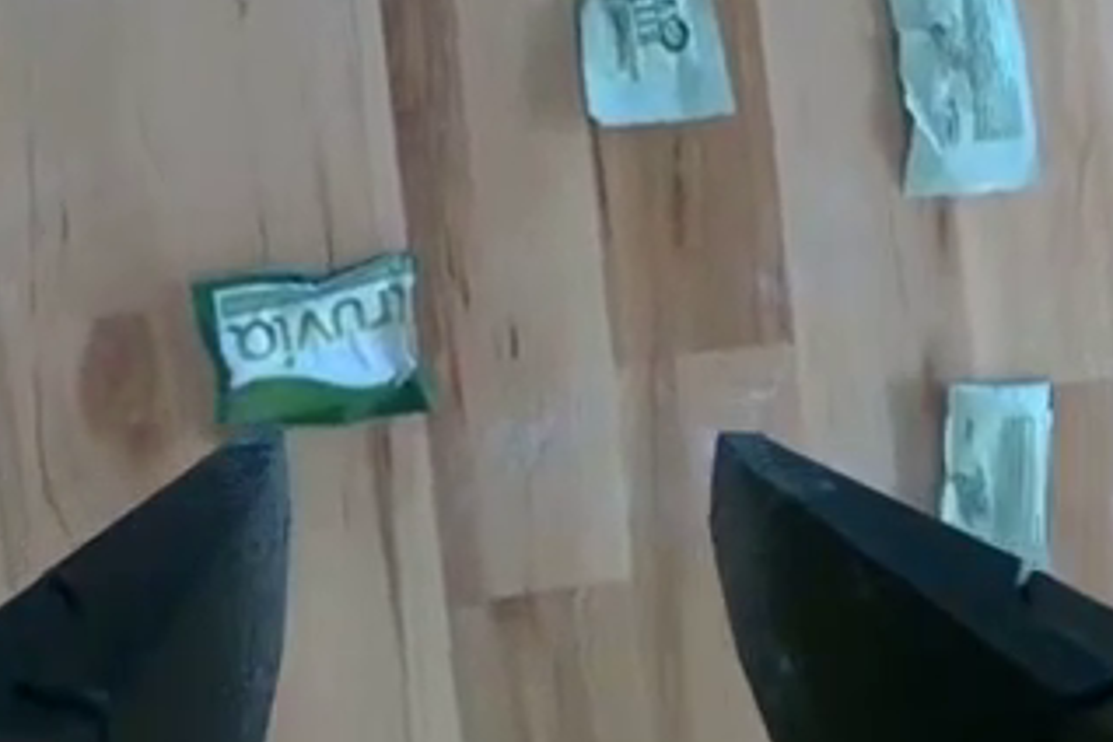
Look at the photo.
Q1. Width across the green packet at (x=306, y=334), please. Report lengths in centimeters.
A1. 4.3 cm.

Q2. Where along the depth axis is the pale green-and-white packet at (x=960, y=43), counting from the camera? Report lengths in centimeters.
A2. 26.4 cm.

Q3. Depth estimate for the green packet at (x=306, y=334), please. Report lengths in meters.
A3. 0.245 m.

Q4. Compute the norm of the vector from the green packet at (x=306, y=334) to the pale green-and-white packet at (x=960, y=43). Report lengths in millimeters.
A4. 166 mm.

